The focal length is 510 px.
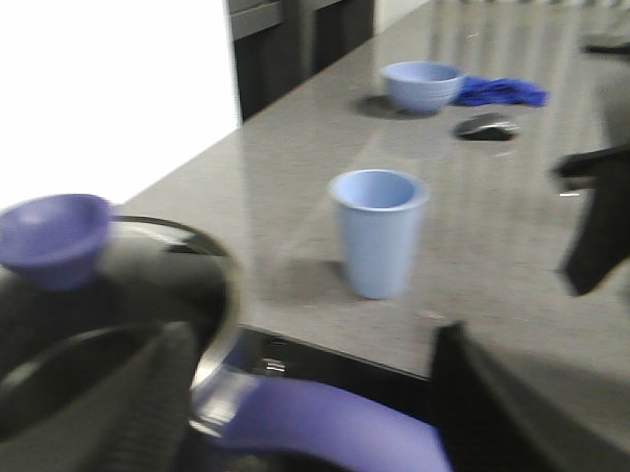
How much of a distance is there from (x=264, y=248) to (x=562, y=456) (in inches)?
19.88

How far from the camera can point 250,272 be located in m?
0.53

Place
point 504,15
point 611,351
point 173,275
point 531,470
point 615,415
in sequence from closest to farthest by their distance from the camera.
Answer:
point 531,470, point 173,275, point 615,415, point 611,351, point 504,15

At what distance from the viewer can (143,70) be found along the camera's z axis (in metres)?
0.65

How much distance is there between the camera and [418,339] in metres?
0.45

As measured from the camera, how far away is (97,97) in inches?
23.02

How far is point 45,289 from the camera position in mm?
243

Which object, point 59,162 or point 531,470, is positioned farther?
point 59,162

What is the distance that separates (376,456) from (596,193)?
0.622 feet

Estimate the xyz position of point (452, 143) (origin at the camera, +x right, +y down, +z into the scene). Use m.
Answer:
(0.221, -0.150, 0.820)

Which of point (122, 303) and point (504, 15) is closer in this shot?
point (122, 303)

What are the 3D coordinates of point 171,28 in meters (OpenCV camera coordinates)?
(-0.191, -0.277, 0.675)

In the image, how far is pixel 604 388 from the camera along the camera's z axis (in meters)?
0.40

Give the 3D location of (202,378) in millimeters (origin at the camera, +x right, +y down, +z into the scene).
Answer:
(-48, 61, 225)

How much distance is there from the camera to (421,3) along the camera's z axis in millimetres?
2312

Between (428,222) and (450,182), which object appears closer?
(428,222)

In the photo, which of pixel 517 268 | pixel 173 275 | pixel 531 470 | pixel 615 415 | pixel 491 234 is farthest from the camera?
pixel 491 234

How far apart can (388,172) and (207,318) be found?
277mm

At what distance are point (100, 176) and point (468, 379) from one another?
0.61m

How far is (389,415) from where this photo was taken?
0.680ft

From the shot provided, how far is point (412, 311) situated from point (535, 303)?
11.9 centimetres

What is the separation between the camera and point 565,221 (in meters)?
0.62

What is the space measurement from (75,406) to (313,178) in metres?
0.64
